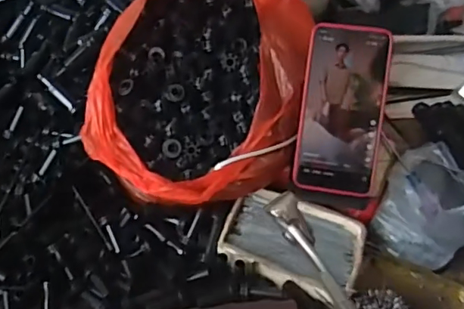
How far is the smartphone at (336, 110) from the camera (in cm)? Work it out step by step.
Edges: (354, 26), (331, 194)
Actual size parallel to the image plane: about 16.5 cm
Apparent size = sqrt((354 - 331)^2 + (194 - 26)^2) = 170 px
Focal length: about 500 px
Distance from the camera = focal length * actual size / apparent size = 500 * 16.5 / 170 = 48.5 cm
